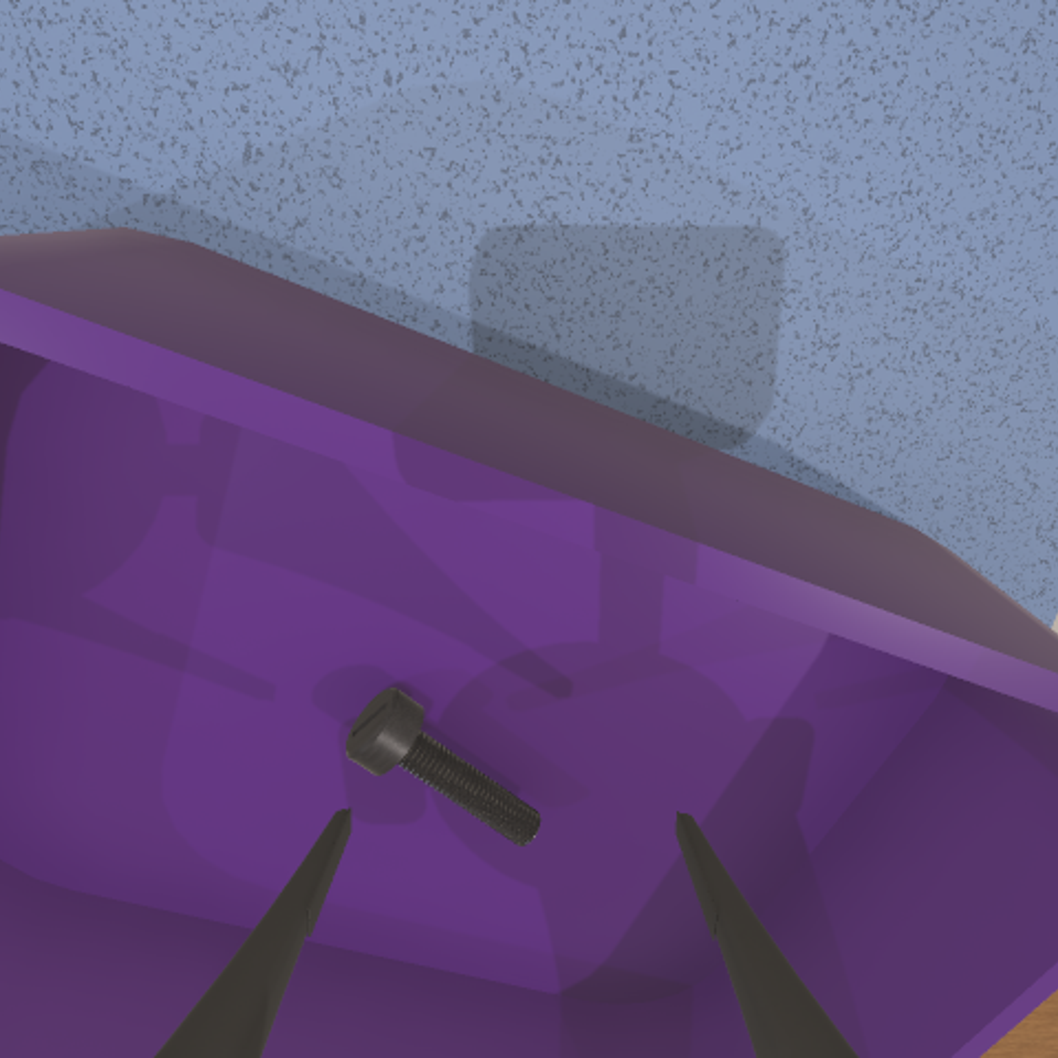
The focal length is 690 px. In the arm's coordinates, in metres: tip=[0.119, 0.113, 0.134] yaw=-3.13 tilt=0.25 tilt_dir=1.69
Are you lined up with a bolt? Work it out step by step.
Bolt: at (433, 763)
Where the gripper would land: (512, 715)
Gap right in the picture: about -0.023 m
Gap up in the picture: about -0.005 m
Picture right, in the arm's axes = (cos(yaw), sin(yaw)) = (cos(-3.13), sin(-3.13)) = (-1.000, -0.012)
Picture up, in the arm's axes = (-sin(yaw), cos(yaw)) = (0.012, -1.000)
Move = gap right * picture right + gap up * picture up = -0.023 * (-1.000, -0.012) + (-0.005) * (0.012, -1.000) = (0.023, 0.005) m
New position = tip + move = (0.119, 0.113) + (0.023, 0.005) = (0.142, 0.118) m
Distance to move = sqrt(0.023^2 + 0.005^2) = 0.024 m
Lined up (within 0.02 m)? 0.024 >= 0.02, so no
